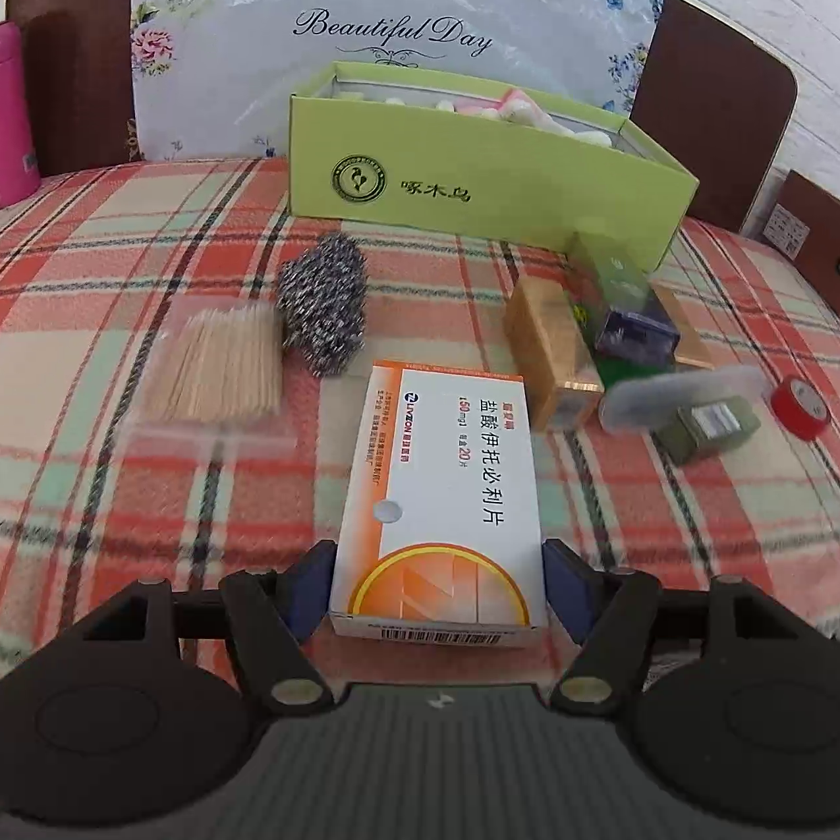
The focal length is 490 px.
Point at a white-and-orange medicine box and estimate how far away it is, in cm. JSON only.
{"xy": [441, 532], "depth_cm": 14.3}
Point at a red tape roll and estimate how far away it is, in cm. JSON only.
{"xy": [796, 404], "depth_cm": 26.0}
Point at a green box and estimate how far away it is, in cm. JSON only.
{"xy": [415, 163], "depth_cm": 27.6}
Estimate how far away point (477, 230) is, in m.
0.317
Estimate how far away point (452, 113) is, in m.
0.249
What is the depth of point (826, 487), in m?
0.238
